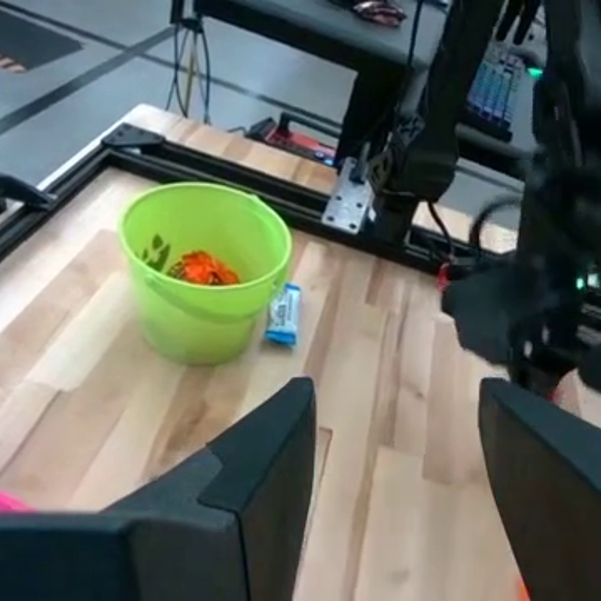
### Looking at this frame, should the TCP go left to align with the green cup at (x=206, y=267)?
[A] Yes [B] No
A

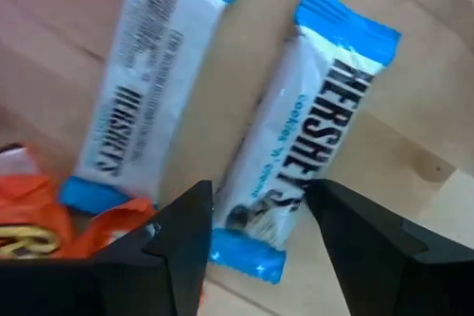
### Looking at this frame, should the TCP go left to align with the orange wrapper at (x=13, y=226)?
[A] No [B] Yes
B

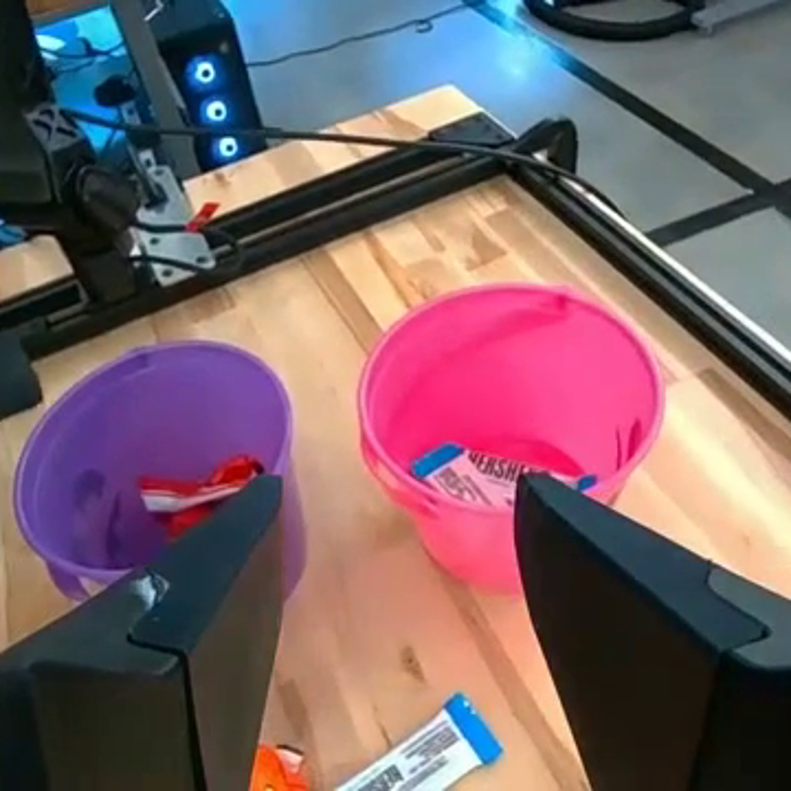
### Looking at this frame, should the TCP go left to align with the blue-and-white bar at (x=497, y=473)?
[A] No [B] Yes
A

